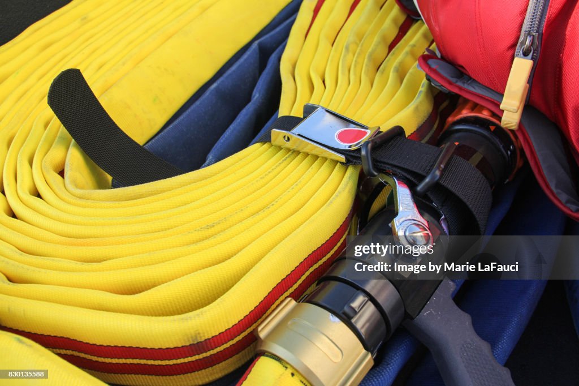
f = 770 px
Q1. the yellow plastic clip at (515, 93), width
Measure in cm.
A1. Best guess: 1.5 cm.

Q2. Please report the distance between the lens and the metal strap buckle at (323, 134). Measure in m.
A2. Approximately 0.532 m.

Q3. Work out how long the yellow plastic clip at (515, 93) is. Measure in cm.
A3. Estimated 4.9 cm.

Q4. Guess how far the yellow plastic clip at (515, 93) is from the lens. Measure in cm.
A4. It's roughly 52.6 cm from the lens.

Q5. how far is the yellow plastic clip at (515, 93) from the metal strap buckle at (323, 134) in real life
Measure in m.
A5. They're about 0.134 m apart.

